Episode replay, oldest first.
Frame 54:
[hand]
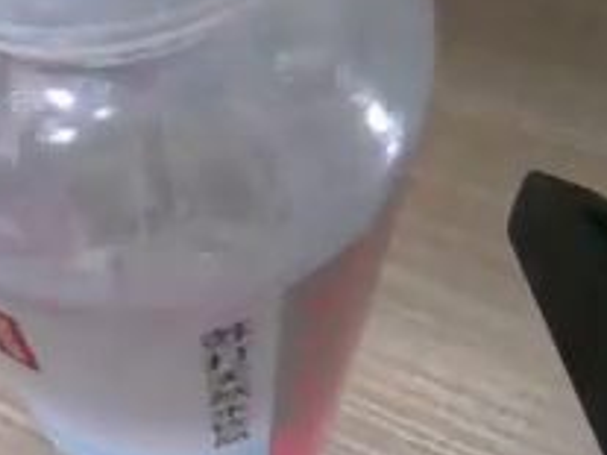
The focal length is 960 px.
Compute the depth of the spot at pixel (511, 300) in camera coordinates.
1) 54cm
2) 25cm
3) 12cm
2
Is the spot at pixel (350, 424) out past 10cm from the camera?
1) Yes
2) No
1
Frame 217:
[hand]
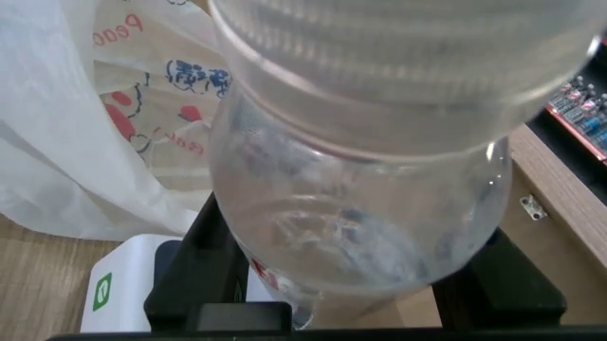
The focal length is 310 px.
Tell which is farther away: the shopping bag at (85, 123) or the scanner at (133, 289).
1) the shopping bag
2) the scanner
1
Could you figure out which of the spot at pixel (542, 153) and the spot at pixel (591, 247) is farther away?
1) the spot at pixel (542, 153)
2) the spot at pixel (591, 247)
1
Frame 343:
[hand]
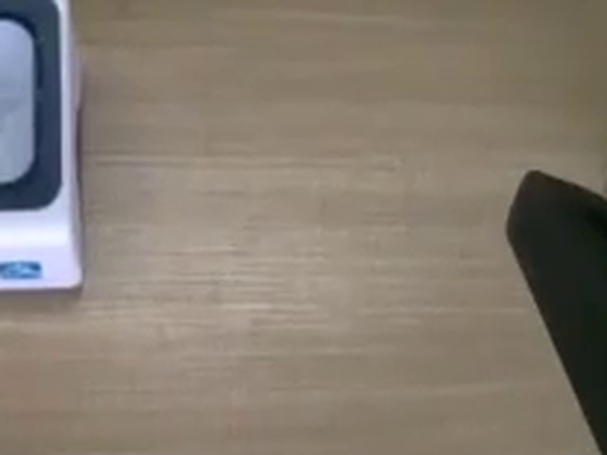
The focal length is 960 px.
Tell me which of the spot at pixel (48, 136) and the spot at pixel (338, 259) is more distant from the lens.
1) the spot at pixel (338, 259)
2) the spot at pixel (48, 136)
1
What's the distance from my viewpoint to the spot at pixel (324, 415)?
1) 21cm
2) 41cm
2
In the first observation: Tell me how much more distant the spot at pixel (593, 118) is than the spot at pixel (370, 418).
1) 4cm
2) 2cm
1
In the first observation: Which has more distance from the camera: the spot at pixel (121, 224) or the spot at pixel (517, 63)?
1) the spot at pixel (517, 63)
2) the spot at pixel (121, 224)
1
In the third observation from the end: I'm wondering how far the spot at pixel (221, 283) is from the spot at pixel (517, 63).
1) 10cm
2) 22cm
2
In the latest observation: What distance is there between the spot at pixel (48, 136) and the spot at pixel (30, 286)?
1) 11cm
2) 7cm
2
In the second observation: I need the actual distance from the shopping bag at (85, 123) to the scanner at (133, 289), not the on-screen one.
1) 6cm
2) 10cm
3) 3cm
2
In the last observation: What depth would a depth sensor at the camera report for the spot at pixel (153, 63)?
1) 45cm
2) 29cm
1
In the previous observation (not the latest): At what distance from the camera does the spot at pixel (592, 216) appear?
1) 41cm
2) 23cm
2
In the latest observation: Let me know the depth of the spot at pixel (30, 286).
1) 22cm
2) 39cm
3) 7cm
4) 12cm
2
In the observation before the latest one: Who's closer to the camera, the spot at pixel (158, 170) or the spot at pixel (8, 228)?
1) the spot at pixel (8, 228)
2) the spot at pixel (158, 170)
1
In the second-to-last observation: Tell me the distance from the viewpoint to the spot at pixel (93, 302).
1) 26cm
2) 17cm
2
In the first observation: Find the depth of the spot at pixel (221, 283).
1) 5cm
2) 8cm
2
